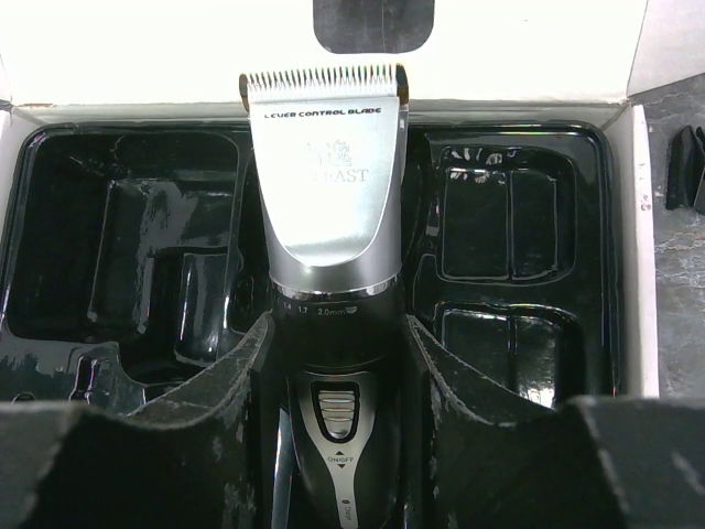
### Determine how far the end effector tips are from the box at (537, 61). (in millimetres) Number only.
116

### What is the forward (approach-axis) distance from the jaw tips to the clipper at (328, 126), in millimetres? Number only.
15

